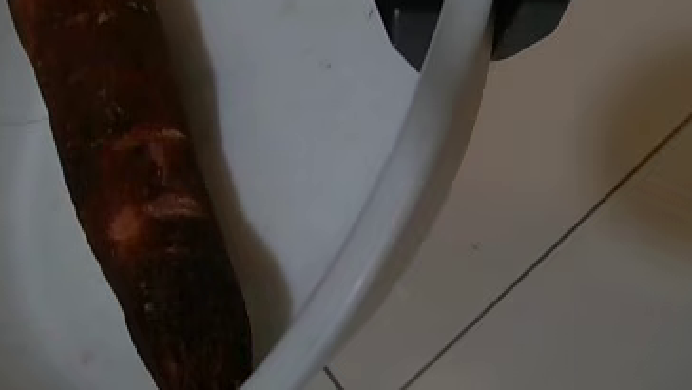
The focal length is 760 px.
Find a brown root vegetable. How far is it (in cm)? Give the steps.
Pixel: (128, 187)
Edge pixels: (60, 154), (184, 113)
Size in the image = √((184 - 60)² + (154 - 113)²) = 131 px
True size ≈ 2.3 cm
Depth = focal length × true size / size in the image = 760 × 2.3 / 131 = 13.3 cm
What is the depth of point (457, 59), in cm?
6.9
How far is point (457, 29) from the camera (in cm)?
6.8
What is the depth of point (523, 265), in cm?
65.2
